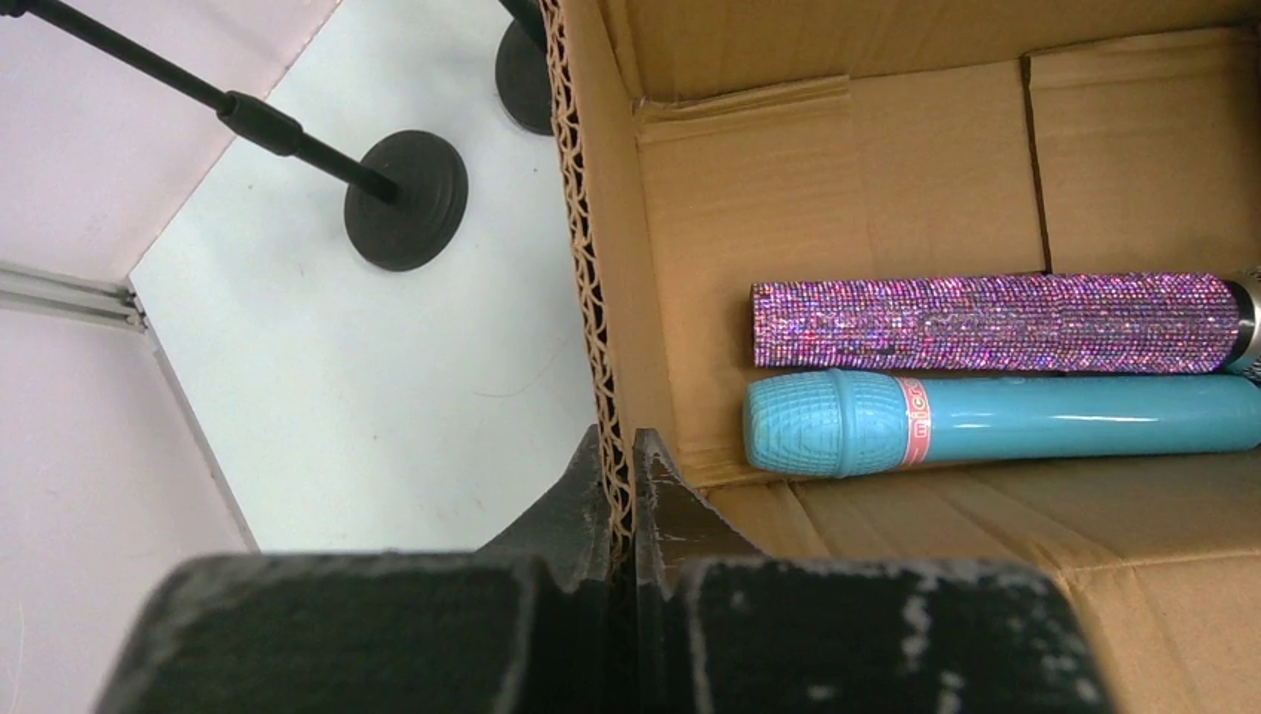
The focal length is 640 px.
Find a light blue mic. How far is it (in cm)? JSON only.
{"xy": [837, 423], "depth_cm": 25.0}
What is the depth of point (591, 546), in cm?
7.9
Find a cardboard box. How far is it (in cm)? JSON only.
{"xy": [808, 140], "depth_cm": 29.7}
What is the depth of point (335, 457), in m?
0.490
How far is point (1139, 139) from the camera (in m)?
0.284
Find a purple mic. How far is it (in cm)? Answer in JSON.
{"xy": [1148, 323], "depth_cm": 25.3}
